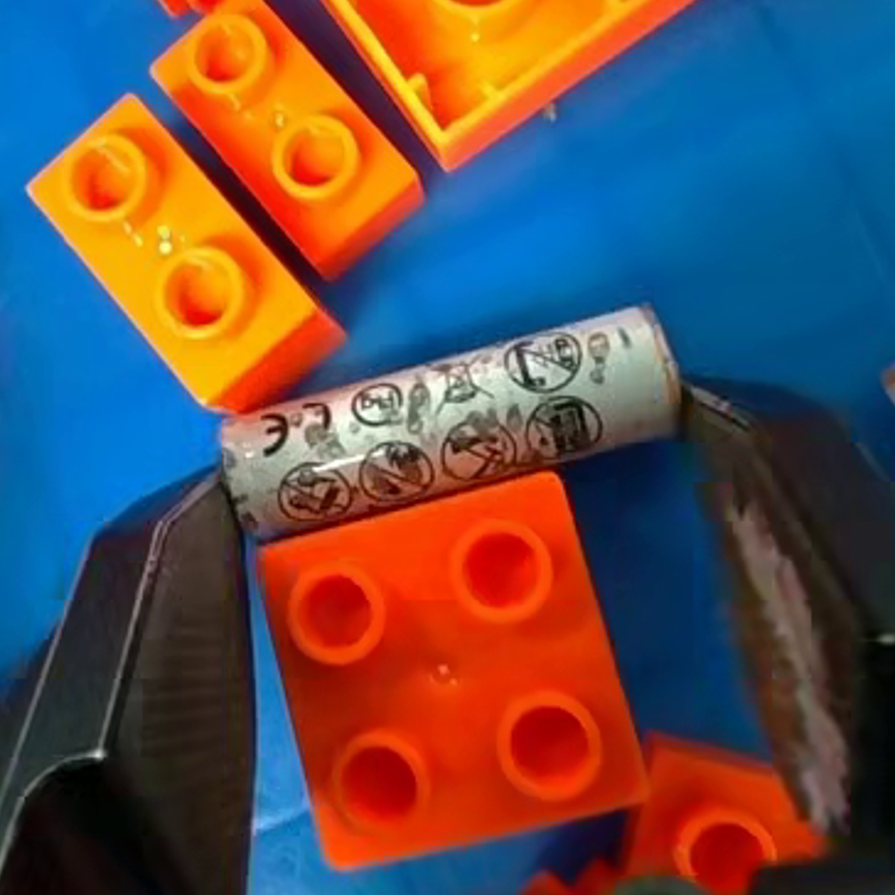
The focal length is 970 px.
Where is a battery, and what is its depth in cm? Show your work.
Position in the image: (448, 421)
Edge pixels: (230, 482), (675, 365)
Apparent span = √((675 − 230)² + (482 − 365)²) = 460 px
True span ≈ 4.7 cm
Depth = focal length × true span / apparent span = 970 × 4.7 / 460 = 9.9 cm
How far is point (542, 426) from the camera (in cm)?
9.9
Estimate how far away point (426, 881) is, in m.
0.109
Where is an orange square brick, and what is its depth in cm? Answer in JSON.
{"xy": [443, 660], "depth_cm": 9.2}
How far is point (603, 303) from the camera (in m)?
0.110
